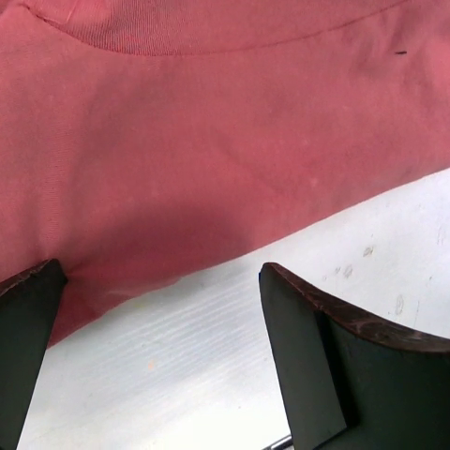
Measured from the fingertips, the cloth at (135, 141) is 2 inches away.
